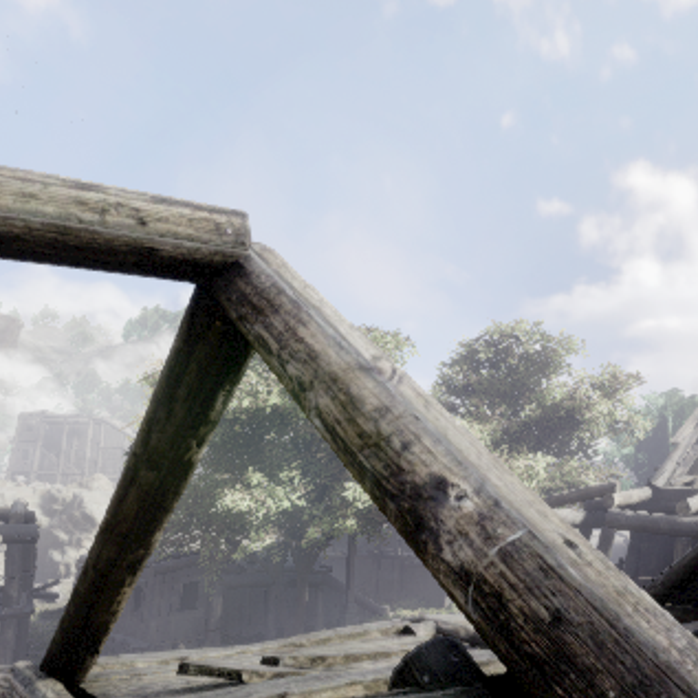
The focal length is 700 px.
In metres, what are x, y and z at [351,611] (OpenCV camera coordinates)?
(0.27, 11.14, 29.67)

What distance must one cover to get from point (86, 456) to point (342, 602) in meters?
47.1

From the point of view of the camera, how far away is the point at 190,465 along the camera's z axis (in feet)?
17.0

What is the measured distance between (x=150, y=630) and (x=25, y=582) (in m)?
4.31

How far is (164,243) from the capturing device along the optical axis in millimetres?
3960

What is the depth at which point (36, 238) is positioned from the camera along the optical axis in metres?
3.75

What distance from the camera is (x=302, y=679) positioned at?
21.2 feet

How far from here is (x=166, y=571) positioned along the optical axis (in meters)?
26.6

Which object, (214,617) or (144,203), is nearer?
(144,203)

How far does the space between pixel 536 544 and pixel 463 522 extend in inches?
9.8

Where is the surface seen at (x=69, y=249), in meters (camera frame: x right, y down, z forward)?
(-1.32, -0.47, 3.83)

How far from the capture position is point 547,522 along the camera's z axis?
200 cm

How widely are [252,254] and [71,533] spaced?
1777 inches

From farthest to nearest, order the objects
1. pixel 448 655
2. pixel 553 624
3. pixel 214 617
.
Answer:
pixel 214 617, pixel 448 655, pixel 553 624

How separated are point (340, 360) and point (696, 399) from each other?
40094mm

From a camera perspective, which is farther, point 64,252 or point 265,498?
point 265,498

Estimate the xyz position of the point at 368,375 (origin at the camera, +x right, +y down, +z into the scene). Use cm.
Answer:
(10, 12, 285)

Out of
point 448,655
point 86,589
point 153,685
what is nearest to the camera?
point 448,655

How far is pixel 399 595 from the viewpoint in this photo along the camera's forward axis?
3927 centimetres

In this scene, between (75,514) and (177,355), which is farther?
(75,514)

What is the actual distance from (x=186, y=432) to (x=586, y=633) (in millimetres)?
3627

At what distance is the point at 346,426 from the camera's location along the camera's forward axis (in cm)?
272

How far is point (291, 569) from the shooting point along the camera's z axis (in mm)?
28888
